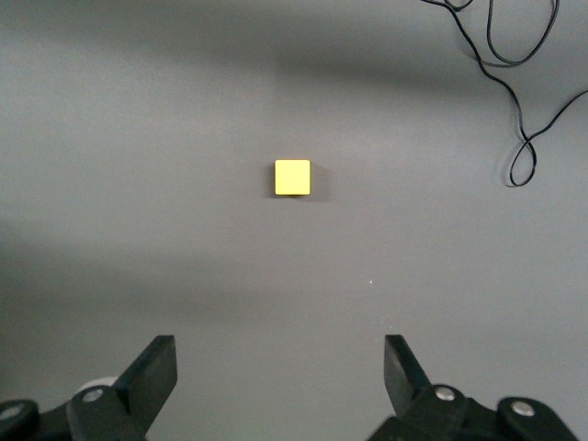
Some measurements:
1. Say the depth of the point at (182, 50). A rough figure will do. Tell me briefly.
The point at (182, 50) sits 54 cm from the camera.
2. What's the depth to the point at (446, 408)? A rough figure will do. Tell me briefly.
From where the picture was taken, the point at (446, 408) is about 10 cm away.
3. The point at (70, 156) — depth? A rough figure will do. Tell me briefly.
In camera coordinates, the point at (70, 156) has a depth of 57 cm.
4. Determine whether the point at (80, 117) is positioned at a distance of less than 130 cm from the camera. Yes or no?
Yes
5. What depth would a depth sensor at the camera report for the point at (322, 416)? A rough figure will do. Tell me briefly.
The depth of the point at (322, 416) is 63 cm.
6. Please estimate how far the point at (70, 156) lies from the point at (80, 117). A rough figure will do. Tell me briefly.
Between the point at (70, 156) and the point at (80, 117), the distance is 7 cm.
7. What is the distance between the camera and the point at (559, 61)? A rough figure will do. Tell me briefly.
The camera is separated from the point at (559, 61) by 54 cm.
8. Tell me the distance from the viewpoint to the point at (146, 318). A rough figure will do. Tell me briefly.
The point at (146, 318) lies at roughly 60 cm from the camera.
